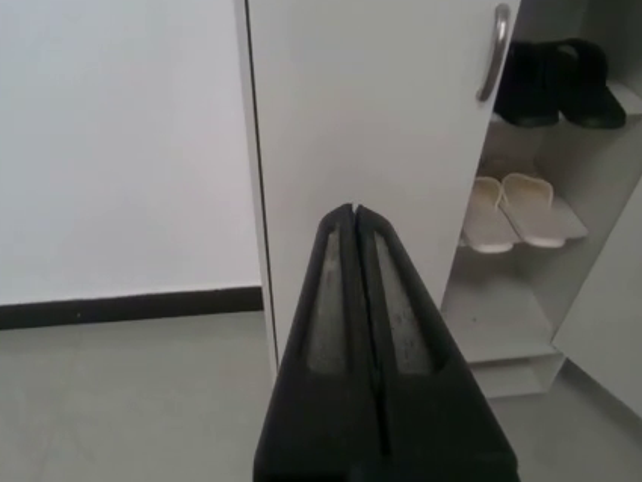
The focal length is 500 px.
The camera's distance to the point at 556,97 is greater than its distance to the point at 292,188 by 7.7 cm.
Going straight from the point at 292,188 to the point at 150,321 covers 59.1 cm.
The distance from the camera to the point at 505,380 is 88.1 cm.
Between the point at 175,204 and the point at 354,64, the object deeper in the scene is the point at 175,204.
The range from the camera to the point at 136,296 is 92.3 cm.
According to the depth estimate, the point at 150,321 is 95.9 cm from the camera.
